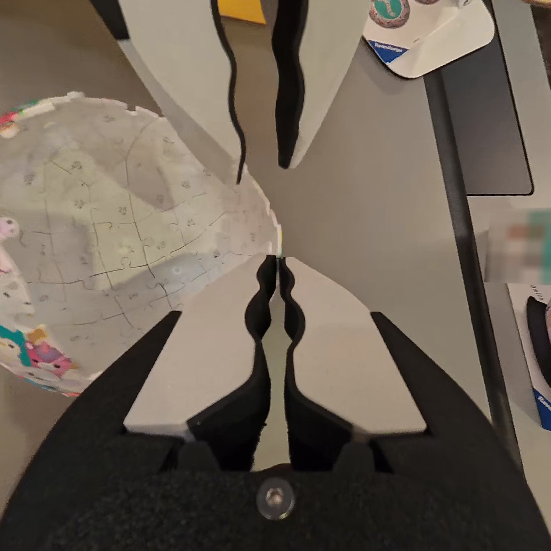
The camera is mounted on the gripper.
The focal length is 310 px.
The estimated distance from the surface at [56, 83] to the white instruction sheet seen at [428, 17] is 34 centimeters.
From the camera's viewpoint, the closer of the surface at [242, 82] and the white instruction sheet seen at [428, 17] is the surface at [242, 82].
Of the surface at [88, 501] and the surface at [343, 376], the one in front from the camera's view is the surface at [88, 501].
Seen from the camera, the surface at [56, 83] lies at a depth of 22 centimeters.
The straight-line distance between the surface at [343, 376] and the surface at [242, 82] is 26 centimeters.
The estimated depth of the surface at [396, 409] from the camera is 7 centimeters.
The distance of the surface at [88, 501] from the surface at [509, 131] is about 44 centimeters.
